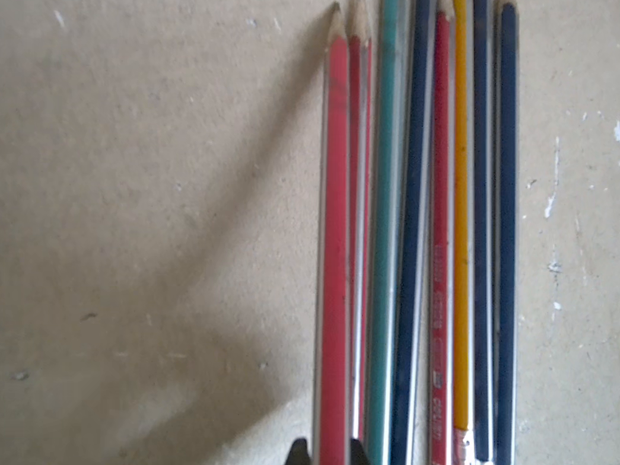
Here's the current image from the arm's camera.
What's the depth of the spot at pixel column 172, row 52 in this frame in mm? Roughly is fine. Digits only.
103
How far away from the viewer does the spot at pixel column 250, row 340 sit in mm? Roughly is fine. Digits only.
109
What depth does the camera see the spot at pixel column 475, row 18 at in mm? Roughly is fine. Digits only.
137
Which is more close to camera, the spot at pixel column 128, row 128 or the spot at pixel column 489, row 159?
spot at pixel column 128, row 128
